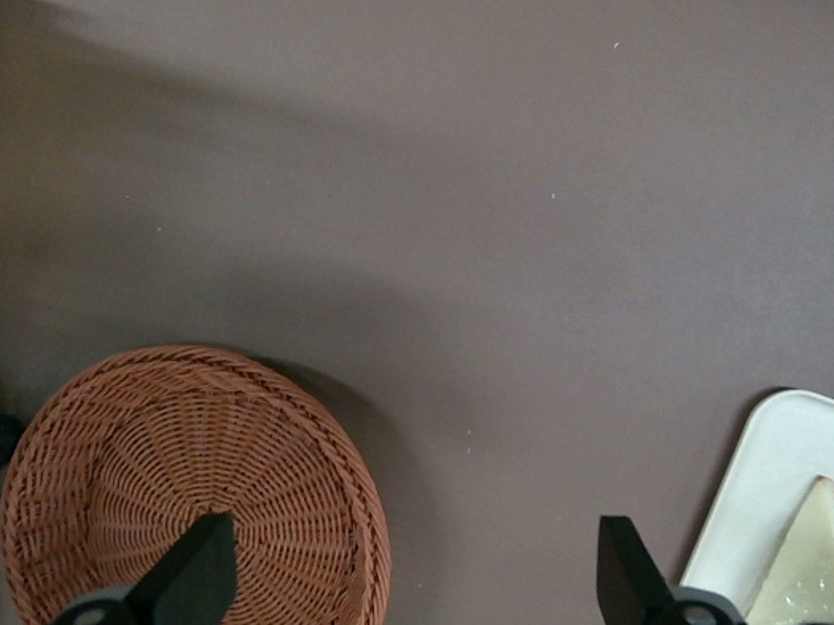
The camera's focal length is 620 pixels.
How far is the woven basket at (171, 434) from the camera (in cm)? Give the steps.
Actual span ≈ 28.3 cm
Edge pixels: (20, 446), (387, 596)
Span in the image = √((387 - 20)² + (596 - 446)²) = 396 px
Distance = focal length × actual span / span in the image = 620 × 28.3 / 396 = 44.3 cm
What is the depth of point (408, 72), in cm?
44.6
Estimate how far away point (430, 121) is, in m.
0.447
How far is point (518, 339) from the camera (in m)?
0.452
